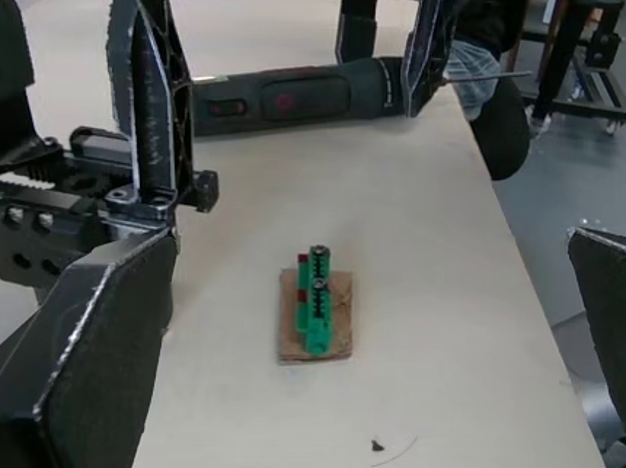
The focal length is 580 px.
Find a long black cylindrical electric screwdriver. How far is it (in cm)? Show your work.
Location: (360, 89)
Endpoints: (295, 69), (301, 124)
Size in the image = √((301 − 295)² + (124 − 69)²) = 55 px
Actual size ≈ 3.3 cm
Depth = focal length × actual size / size in the image = 580 × 3.3 / 55 = 34.8 cm
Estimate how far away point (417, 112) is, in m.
0.375
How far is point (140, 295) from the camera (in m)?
0.083
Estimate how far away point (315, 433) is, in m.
0.185
